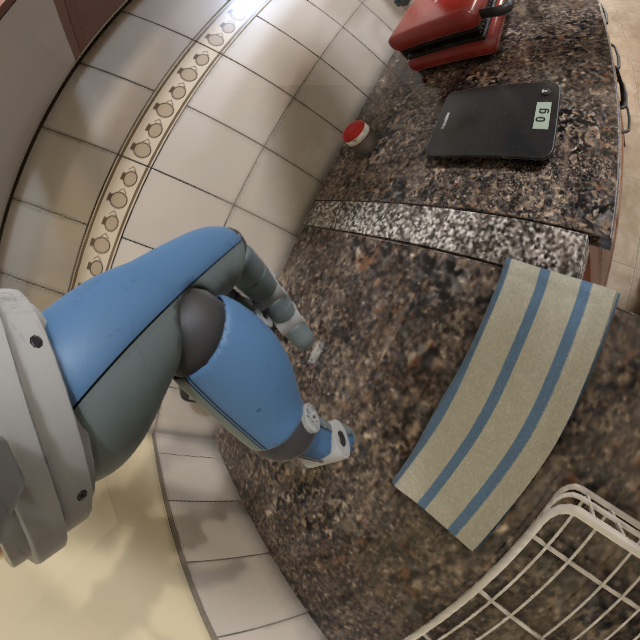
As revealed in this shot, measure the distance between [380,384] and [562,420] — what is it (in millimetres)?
243

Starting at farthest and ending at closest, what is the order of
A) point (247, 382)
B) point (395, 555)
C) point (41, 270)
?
point (41, 270) → point (395, 555) → point (247, 382)

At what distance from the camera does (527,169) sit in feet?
0.964

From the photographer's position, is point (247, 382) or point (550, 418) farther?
point (550, 418)

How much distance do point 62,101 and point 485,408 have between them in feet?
2.791

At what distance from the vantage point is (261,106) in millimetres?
537

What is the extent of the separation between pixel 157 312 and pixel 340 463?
0.397 meters

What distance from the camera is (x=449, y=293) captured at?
0.356 meters

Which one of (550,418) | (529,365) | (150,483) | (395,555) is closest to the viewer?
(550,418)

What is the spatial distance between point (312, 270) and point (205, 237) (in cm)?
46.6

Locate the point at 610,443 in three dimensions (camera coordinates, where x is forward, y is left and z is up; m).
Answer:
(0.165, -0.267, -0.114)

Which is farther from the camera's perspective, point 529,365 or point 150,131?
point 150,131

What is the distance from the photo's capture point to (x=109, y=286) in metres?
0.081

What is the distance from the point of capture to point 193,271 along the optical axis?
0.390ft

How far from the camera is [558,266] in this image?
250mm

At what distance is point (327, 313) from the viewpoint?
531mm

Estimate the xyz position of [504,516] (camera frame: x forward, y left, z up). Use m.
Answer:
(0.217, -0.187, -0.199)

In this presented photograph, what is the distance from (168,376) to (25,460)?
58mm

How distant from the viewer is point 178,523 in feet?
1.425

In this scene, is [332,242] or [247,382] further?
[332,242]

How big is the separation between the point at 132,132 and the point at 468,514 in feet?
2.615

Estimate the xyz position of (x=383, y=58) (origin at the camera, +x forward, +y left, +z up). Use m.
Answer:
(0.624, -0.185, 0.761)

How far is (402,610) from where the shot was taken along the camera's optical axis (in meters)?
0.246
